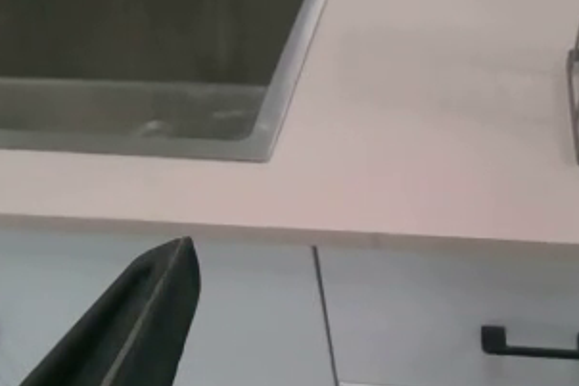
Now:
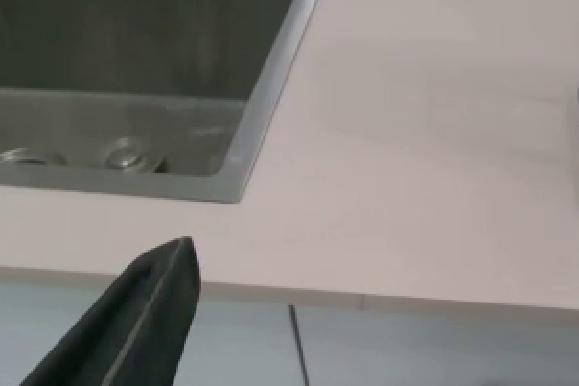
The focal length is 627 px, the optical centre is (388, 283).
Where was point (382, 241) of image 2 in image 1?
[392, 191]
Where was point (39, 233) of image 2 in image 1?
[94, 190]
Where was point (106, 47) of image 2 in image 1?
[132, 38]
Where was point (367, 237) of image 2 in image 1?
[379, 188]
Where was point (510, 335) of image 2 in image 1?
[506, 270]
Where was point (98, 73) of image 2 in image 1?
[125, 63]
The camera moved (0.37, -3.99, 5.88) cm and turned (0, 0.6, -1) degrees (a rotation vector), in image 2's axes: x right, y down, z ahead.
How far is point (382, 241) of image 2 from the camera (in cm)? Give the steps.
In image 1: (392, 191)
Lens distortion: small
Without the rotation = (392, 191) rotated by (0, -0.6, 1) degrees = (387, 191)
Shift in y = 191 - 241 = -50 px
Pixels from centre = 191 - 283 = -92 px
Depth = (focal length * move down - pixels from centre * move ahead) / shift = (627 * (-3.99) - (-92) * 5.88) / (-50) = (-2501.73 - (-540.96)) / (-50) = -1960.77 / (-50) = 39.2 cm
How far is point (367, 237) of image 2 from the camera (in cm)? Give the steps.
In image 1: (379, 188)
Lens distortion: small
Without the rotation = (379, 188) rotated by (0, -0.6, 1) degrees = (374, 188)
Shift in y = 188 - 237 = -49 px
Pixels from centre = 188 - 283 = -95 px
Depth = (focal length * move down - pixels from centre * move ahead) / shift = (627 * (-3.99) - (-95) * 5.88) / (-49) = (-2501.73 - (-558.6)) / (-49) = -1943.13 / (-49) = 39.7 cm
